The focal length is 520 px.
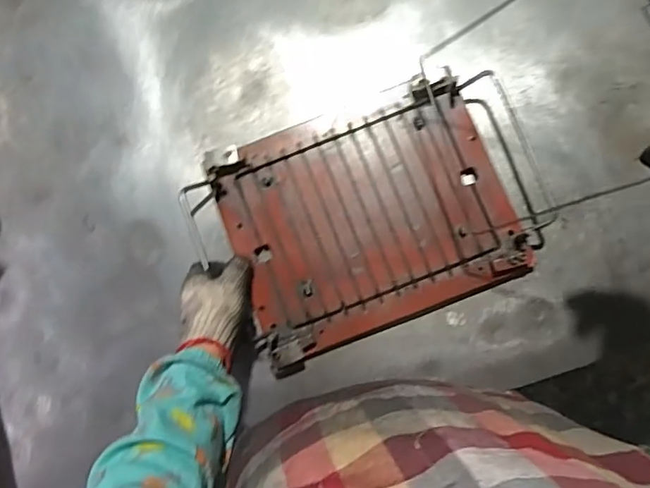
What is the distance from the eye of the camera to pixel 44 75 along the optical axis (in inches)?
25.34

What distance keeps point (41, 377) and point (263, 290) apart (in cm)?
28.0

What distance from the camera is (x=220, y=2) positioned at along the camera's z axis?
648 millimetres

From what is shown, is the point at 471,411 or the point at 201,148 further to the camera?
the point at 201,148

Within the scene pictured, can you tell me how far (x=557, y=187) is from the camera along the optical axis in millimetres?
586

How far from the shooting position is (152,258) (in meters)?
0.609

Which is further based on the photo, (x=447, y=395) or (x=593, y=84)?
(x=593, y=84)

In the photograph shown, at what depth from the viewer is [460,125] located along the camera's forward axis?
58.9cm

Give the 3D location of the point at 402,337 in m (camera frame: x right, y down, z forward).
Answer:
(0.086, 0.104, 0.582)

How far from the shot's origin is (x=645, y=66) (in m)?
0.596

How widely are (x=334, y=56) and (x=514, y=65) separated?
211mm

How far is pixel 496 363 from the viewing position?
22.63 inches

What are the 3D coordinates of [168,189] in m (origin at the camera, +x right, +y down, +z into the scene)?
(-0.182, -0.064, 0.613)

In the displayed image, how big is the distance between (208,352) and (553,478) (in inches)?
12.26

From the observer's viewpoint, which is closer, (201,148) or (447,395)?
(447,395)

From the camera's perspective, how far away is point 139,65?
0.641 m

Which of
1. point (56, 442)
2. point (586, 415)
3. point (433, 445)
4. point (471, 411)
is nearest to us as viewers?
point (433, 445)

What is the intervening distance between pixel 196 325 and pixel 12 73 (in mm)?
421

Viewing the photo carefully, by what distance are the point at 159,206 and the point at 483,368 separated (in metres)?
0.411

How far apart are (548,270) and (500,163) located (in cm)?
13.1

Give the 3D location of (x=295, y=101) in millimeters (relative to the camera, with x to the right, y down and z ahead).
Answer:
(-35, -169, 625)

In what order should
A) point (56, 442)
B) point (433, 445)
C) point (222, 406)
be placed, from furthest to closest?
point (56, 442), point (222, 406), point (433, 445)

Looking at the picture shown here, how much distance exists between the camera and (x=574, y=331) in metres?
0.570
